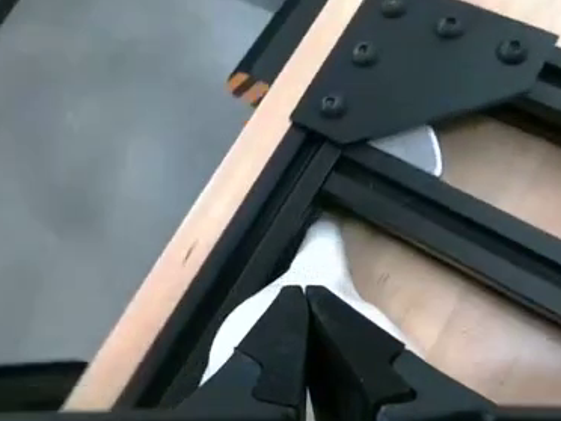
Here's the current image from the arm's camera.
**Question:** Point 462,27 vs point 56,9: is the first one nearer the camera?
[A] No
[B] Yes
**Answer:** [B] Yes

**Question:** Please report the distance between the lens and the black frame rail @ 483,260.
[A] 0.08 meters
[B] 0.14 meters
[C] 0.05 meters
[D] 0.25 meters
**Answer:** [B] 0.14 meters

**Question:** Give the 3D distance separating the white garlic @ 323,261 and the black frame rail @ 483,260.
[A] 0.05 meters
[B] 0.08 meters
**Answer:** [A] 0.05 meters

